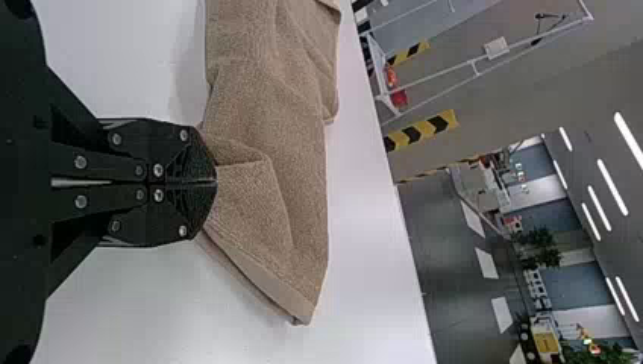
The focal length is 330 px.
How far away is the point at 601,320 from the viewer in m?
11.294

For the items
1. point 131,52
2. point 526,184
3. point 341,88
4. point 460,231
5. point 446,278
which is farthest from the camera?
point 526,184

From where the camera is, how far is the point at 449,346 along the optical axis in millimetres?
3096

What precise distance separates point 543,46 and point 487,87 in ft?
1.191

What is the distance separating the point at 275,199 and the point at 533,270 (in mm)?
15104

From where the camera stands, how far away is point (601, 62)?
5.897ft

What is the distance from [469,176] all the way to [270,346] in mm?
7062

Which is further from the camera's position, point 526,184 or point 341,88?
point 526,184

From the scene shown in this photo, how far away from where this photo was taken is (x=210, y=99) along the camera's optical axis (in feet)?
0.866

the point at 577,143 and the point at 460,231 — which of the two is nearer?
the point at 460,231

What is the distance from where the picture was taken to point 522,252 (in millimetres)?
12837

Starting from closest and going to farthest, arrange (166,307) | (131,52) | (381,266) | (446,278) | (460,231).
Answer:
(166,307)
(131,52)
(381,266)
(446,278)
(460,231)

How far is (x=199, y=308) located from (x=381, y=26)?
2.339 m

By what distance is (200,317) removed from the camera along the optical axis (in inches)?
8.36

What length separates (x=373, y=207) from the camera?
0.488m

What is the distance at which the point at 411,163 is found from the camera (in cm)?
267.1

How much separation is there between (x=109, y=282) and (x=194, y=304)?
0.053 meters

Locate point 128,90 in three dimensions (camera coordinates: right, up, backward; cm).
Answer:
(-13.5, 6.2, -22.3)

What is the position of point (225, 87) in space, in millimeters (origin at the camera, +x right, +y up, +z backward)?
(-81, 75, -264)

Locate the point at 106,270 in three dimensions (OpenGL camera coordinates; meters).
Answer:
(-0.119, -0.049, -0.177)

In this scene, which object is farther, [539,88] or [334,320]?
[539,88]

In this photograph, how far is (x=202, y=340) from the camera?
0.681 feet

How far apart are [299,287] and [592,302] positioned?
15267 mm
